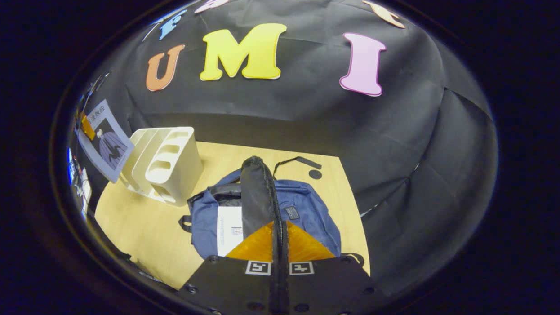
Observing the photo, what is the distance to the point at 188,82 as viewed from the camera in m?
0.516

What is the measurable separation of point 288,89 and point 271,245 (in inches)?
22.01

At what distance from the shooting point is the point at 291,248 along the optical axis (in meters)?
0.087

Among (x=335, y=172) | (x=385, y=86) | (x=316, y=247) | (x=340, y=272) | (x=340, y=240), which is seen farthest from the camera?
(x=335, y=172)

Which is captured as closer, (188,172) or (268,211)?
(268,211)

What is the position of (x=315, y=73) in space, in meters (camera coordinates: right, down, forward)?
(0.127, -0.355, 0.452)

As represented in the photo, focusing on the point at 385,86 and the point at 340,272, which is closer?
the point at 340,272

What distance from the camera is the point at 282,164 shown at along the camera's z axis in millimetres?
639

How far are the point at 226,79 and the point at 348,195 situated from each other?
0.723m

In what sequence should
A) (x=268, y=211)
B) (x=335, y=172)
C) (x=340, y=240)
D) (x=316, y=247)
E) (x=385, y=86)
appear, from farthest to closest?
(x=335, y=172) > (x=385, y=86) > (x=340, y=240) > (x=268, y=211) > (x=316, y=247)

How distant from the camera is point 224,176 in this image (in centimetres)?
55.1

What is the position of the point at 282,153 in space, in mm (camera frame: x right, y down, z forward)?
(15, -24, 705)

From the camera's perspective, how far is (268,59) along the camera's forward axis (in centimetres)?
44.1

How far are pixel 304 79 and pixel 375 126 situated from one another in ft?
1.183

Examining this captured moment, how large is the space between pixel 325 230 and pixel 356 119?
1.593 ft

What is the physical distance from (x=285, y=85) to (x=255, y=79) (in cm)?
11.9

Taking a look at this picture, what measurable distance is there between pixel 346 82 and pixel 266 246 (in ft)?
1.942

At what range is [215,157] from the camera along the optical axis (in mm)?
646

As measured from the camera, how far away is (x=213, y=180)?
0.527 meters

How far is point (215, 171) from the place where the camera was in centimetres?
57.0

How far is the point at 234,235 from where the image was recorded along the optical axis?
31.9 centimetres

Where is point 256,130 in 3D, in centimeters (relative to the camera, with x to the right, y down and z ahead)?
(-10.4, -14.2, 65.2)

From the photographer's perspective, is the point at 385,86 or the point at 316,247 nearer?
the point at 316,247
